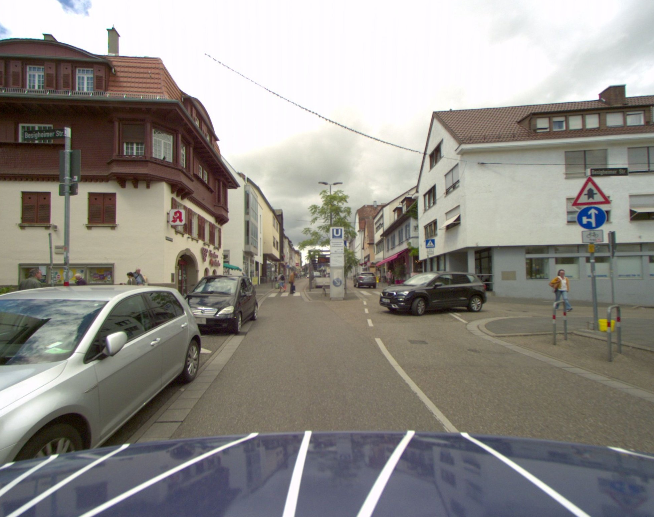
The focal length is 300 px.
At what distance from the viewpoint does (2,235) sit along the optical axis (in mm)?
13094

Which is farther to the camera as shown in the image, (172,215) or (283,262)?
(283,262)

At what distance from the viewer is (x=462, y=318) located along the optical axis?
11207 millimetres

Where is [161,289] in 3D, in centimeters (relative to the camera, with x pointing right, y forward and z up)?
(-783, 1380, -145)

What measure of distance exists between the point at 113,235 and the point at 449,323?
14.9 meters

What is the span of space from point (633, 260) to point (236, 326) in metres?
22.5

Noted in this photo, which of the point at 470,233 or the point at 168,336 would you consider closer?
the point at 168,336

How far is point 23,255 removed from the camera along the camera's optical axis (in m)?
13.1

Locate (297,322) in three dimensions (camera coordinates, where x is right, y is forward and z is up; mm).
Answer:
(-1016, 10227, -2204)

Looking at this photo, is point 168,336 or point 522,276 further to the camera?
point 522,276

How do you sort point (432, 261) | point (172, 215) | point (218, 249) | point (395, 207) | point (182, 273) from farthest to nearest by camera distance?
point (395, 207), point (432, 261), point (218, 249), point (182, 273), point (172, 215)

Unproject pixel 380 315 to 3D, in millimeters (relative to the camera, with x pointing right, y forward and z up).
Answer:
(2068, 12014, -2247)

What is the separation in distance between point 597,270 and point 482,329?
14.4 meters

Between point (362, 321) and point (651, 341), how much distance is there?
6893 mm

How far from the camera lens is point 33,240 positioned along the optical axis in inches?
523

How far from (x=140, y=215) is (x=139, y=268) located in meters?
2.48

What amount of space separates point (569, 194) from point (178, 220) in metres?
21.5

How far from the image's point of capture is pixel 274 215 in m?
46.2

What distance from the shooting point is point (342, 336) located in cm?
795

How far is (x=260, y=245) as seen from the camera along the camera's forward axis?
39080mm

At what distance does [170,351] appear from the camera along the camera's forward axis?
3.55 meters

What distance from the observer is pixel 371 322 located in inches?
407

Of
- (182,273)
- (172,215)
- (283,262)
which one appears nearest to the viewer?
(172,215)
